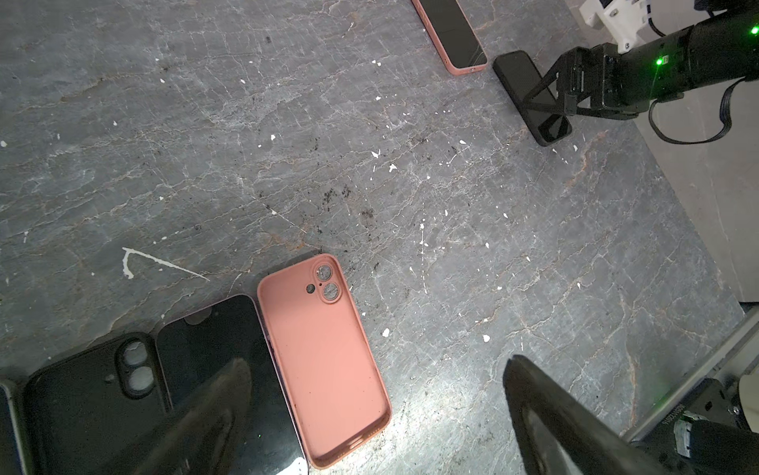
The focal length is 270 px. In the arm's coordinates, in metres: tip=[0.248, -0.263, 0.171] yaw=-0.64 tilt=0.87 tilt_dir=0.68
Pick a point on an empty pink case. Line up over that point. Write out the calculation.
Empty pink case: at (325, 354)
Going straight down, the gripper lands at: (329, 353)
Offset right in the image ≈ -0.003 m
Offset up in the image ≈ -0.001 m
Image right, in the arm's axes = (cos(yaw), sin(yaw)) = (cos(-0.64), sin(-0.64)) = (0.802, -0.597)
Image up, in the arm's axes = (-sin(yaw), cos(yaw)) = (0.597, 0.802)
Move = offset right · image right + offset up · image up = -0.003 · (0.802, -0.597) + (-0.001) · (0.597, 0.802) = (-0.003, 0.001) m
Goal = tip + move = (0.248, -0.263) + (-0.003, 0.001) = (0.245, -0.262) m
Length of the move = √((-0.003)² + 0.001²) = 0.003 m
Lined up before moving (within 0.02 m)? 0.003 < 0.02, so yes
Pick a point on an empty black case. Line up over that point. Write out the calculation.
Empty black case: at (94, 403)
Going straight down, the gripper lands at: (329, 353)
Offset right in the image ≈ -0.159 m
Offset up in the image ≈ -0.027 m
Image right, in the arm's axes = (cos(yaw), sin(yaw)) = (cos(-0.64), sin(-0.64)) = (0.802, -0.597)
Image up, in the arm's axes = (-sin(yaw), cos(yaw)) = (0.597, 0.802)
Move = offset right · image right + offset up · image up = -0.159 · (0.802, -0.597) + (-0.027) · (0.597, 0.802) = (-0.144, 0.073) m
Goal = tip + move = (0.248, -0.263) + (-0.144, 0.073) = (0.104, -0.190) m
Length of the move = √((-0.144)² + 0.073²) = 0.161 m
Lined up before moving (within 0.02 m)? 0.161 ≥ 0.02, so no
